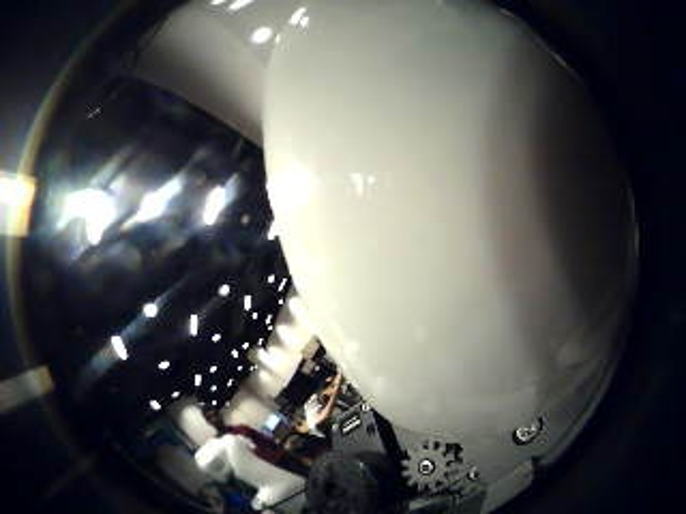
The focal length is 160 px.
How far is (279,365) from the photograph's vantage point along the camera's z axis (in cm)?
526.9

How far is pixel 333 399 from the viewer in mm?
1194

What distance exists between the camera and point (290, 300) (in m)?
5.950

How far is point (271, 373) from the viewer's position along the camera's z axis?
5.176m

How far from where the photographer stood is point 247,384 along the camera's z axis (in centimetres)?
509.5

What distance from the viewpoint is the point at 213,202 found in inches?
75.67

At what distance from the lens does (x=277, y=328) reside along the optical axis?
574.3cm

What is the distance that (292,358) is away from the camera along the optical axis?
527.7 cm
